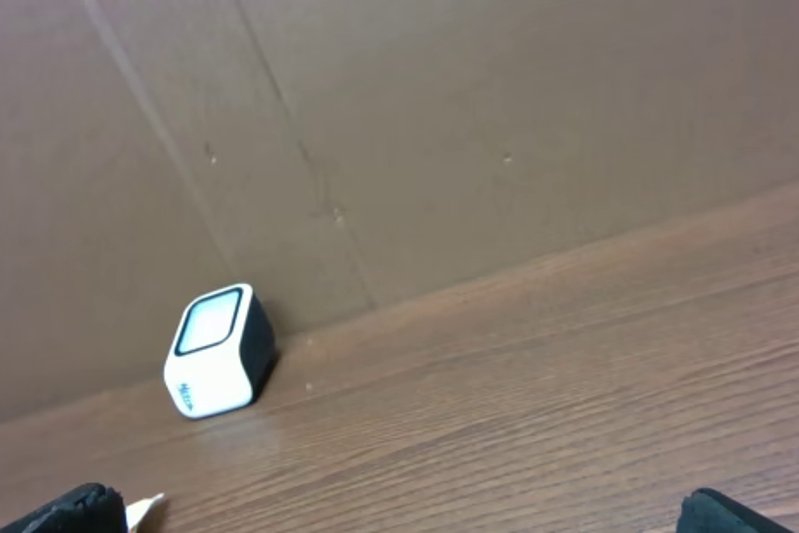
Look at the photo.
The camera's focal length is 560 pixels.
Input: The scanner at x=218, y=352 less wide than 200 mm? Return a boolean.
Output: true
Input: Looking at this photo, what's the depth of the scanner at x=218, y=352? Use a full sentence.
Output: The distance from the camera to the scanner at x=218, y=352 is 22 in.
